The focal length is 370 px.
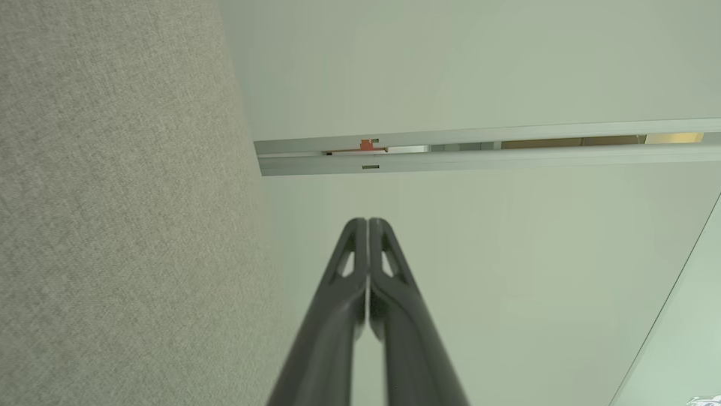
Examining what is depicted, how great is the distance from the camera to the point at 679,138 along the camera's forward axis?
28.60 inches

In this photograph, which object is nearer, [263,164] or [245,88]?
[245,88]

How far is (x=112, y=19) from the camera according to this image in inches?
7.62

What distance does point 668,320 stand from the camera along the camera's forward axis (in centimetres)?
92.3

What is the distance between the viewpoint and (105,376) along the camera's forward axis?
17.8cm

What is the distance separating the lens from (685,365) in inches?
39.43

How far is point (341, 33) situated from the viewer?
637 mm

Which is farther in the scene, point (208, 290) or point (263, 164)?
point (263, 164)

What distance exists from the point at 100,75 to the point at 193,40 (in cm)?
11.7

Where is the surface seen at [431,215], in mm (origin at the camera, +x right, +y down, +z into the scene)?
(157, 26, 806)

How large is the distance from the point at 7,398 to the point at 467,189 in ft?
2.453

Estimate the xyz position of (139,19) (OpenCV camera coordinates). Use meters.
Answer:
(-0.134, -0.111, 0.216)

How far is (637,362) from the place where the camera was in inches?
39.27

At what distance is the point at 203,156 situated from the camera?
0.287 m

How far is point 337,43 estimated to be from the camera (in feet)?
2.114

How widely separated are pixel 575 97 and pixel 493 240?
0.336 meters

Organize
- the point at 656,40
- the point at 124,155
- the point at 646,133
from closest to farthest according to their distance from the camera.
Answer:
the point at 124,155
the point at 656,40
the point at 646,133

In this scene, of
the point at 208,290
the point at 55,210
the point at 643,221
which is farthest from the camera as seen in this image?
the point at 643,221

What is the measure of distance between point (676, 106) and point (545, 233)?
343 millimetres

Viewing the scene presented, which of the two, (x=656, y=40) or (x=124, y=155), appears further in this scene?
(x=656, y=40)

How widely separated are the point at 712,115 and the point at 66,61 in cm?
98.3

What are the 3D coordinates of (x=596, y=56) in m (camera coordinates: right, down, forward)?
(0.421, -0.261, 0.648)

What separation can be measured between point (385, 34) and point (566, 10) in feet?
1.010
